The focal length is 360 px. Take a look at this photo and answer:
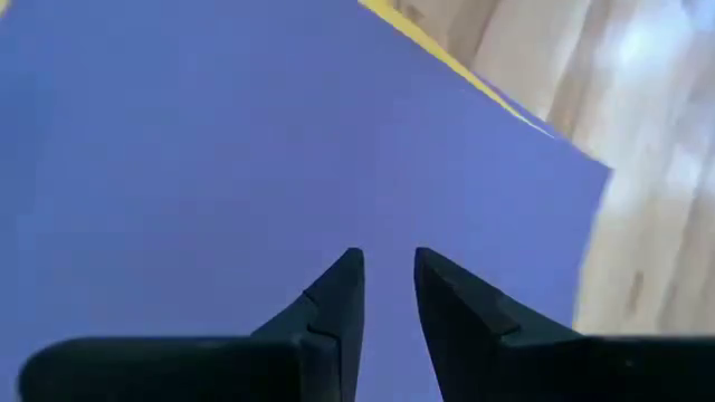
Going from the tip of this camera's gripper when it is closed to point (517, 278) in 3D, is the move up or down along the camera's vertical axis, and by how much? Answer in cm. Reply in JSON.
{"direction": "down", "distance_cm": 2.7}

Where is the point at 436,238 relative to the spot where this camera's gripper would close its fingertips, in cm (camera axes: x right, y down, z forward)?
(3.2, -0.1, 9.3)

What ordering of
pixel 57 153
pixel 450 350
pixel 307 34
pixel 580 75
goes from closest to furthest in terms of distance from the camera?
pixel 450 350 < pixel 57 153 < pixel 307 34 < pixel 580 75

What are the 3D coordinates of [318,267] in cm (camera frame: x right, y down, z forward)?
(-2.0, 3.0, 17.4)

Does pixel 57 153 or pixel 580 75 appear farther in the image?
pixel 580 75

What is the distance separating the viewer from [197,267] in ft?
0.500

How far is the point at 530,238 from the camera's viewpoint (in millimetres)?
232

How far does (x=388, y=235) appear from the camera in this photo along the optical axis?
7.47 inches

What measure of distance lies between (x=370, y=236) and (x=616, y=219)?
7.99 inches

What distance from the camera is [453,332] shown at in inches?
3.00

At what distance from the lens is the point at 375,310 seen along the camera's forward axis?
0.185 metres

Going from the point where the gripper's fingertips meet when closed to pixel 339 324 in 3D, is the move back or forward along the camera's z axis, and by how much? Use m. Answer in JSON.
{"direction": "back", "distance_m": 0.048}

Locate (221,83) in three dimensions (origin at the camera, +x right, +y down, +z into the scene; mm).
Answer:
(-61, -54, 158)

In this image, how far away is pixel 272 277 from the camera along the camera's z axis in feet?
0.541

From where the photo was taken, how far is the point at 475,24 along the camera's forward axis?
0.219m

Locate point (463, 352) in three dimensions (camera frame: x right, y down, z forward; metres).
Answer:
(0.020, 0.029, 0.071)

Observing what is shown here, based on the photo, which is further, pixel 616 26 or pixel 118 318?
pixel 616 26

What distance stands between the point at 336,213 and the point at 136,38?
0.112 m

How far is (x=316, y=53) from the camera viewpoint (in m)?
0.176

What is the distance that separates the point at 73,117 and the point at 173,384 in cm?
14.4

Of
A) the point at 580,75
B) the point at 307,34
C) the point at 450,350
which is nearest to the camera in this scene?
the point at 450,350

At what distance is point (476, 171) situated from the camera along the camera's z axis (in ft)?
0.707

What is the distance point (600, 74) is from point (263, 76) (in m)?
0.246

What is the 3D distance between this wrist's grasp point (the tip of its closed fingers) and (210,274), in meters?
0.088

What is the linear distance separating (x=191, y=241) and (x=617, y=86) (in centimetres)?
31.1

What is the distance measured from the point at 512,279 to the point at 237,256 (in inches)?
6.47
